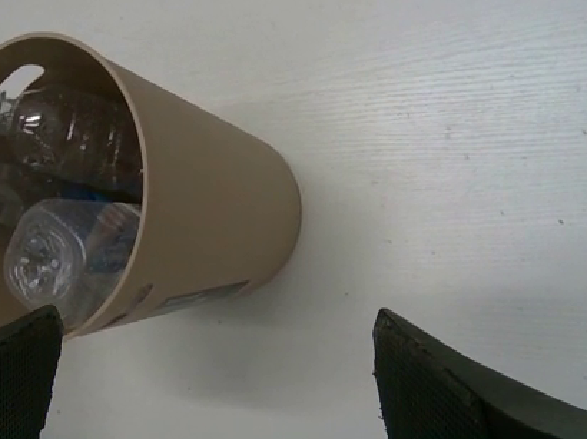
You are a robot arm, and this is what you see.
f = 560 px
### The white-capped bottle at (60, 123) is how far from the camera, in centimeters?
Roughly 36.6 cm.

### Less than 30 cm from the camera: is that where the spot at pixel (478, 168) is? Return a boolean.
false

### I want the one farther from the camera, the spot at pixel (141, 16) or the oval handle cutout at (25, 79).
Farther: the spot at pixel (141, 16)

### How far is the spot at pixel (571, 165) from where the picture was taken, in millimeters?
It's 436 mm away.

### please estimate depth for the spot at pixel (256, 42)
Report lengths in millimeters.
I'd say 551 mm.

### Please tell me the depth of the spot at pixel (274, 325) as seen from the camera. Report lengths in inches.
It's about 20.7 in away.

